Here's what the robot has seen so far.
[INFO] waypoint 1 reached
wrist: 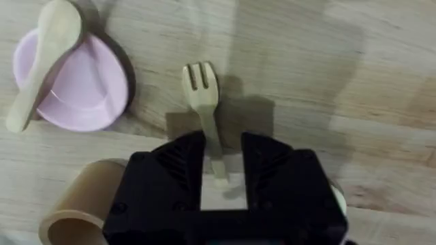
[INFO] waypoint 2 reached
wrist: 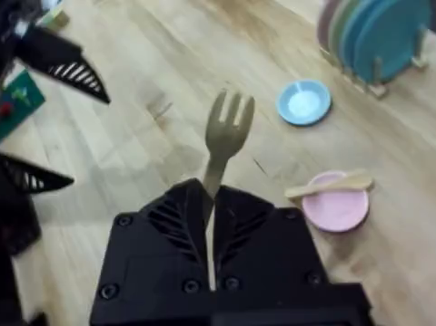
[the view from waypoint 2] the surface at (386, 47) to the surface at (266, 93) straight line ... 18.2 cm
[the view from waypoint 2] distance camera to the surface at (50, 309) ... 52.6 cm
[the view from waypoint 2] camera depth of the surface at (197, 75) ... 61.9 cm
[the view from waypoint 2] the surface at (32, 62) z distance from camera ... 32.6 cm
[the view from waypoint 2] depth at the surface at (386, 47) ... 43.2 cm
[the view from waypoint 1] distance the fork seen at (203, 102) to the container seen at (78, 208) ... 11.2 cm
